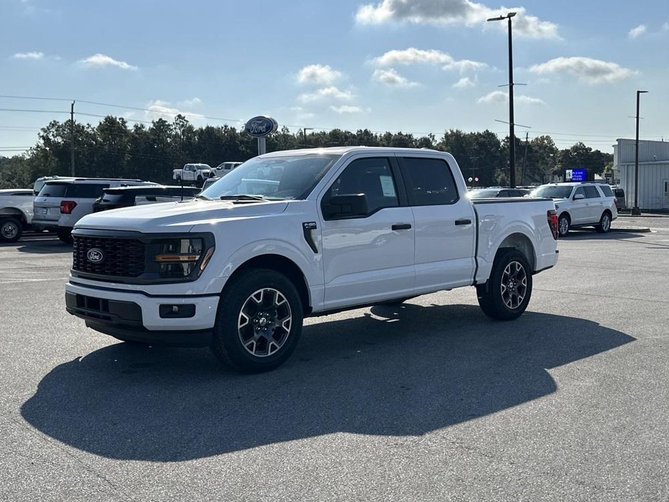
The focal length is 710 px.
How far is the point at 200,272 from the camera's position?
5.80m

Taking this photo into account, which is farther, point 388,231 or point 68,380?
point 388,231

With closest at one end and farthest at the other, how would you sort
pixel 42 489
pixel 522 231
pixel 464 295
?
pixel 42 489 → pixel 522 231 → pixel 464 295

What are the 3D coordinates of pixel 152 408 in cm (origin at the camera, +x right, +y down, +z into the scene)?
(-134, 116, 525)

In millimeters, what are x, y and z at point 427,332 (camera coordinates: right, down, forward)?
(1056, 930, 8119)

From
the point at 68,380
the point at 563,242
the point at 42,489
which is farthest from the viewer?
the point at 563,242

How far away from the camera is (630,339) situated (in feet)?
25.2

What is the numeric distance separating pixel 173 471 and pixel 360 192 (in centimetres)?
376

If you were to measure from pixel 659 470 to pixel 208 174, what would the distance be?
51575 mm

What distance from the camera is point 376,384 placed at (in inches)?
232

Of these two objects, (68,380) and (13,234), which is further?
(13,234)

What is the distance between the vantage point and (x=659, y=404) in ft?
17.6

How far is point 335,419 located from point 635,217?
4096cm

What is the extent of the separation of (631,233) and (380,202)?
22.8 m

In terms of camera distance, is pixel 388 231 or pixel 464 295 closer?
pixel 388 231

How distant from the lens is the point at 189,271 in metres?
5.81

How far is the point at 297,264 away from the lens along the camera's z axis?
253 inches

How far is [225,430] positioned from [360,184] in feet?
10.5

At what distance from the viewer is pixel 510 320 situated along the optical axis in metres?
8.79

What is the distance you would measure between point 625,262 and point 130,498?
45.7ft

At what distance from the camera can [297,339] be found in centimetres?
644

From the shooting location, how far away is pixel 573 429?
189 inches

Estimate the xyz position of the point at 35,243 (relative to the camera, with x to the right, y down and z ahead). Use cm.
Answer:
(-934, -24, 2228)
